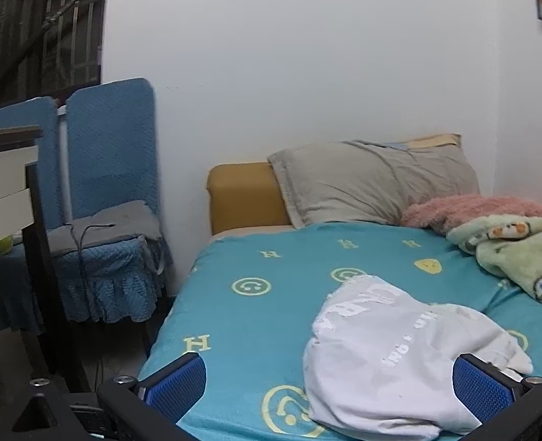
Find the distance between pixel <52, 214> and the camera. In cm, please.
128.5cm
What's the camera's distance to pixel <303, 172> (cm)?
116.3cm
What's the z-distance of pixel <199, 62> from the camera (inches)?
49.9in
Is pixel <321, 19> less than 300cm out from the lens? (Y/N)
Y
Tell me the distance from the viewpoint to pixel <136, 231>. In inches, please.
42.5in
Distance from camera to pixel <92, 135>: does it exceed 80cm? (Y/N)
Y
